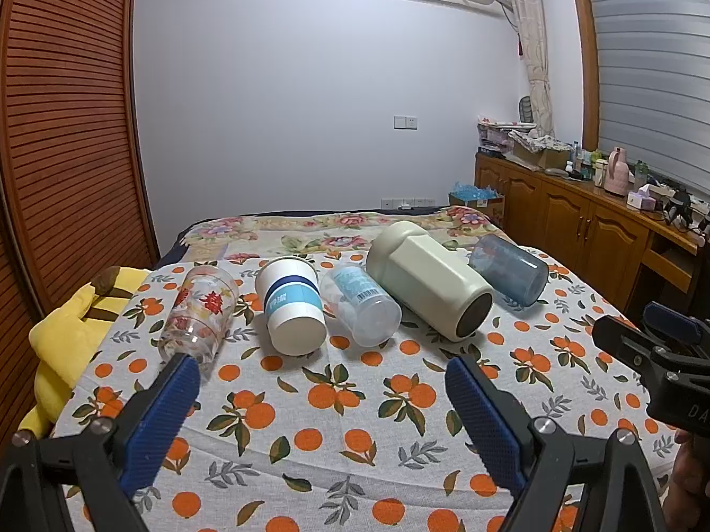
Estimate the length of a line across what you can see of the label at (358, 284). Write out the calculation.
True span ≈ 3.4 cm
Edges: (345, 298), (368, 275)
Span in the image = √((368 - 345)² + (298 - 275)²) = 33 px
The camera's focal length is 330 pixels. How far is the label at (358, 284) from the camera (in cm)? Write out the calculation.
Distance from the camera = focal length × true span / span in the image = 330 × 3.4 / 33 = 34.0 cm
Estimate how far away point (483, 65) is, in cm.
189.3
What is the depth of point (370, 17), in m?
1.706
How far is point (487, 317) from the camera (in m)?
0.346
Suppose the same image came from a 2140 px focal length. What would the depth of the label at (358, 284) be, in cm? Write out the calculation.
Distance from the camera = focal length × true span / span in the image = 2140 × 3.4 / 33 = 220.5 cm
